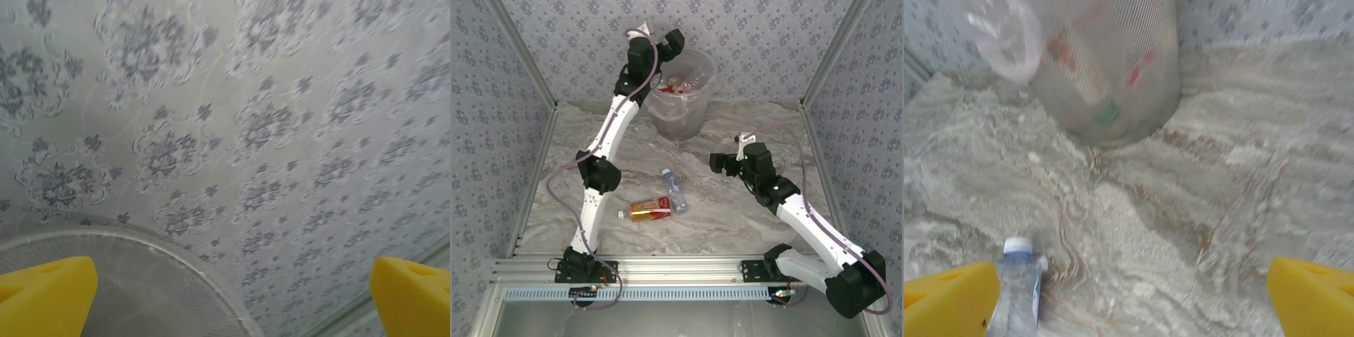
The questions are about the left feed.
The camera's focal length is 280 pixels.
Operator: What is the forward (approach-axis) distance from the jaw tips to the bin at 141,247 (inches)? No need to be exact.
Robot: Roughly 5 inches.
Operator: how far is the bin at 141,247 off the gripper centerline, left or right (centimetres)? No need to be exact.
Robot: 8 centimetres to the left, approximately.
